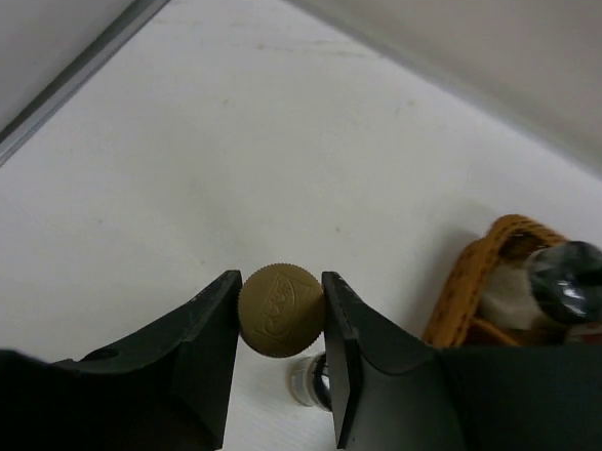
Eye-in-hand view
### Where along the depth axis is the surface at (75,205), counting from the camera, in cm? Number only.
35.2

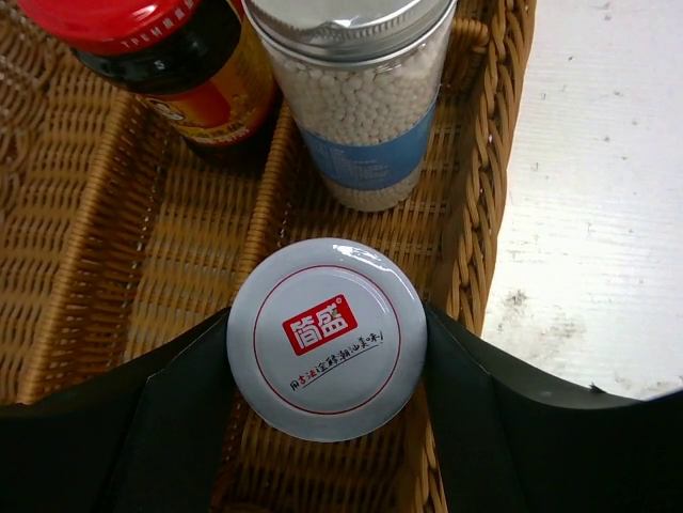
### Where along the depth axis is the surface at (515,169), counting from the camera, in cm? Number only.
24.6

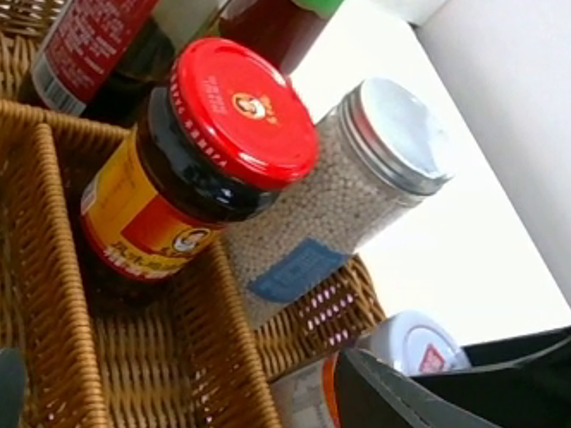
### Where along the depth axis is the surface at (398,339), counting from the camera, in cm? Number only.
28.6

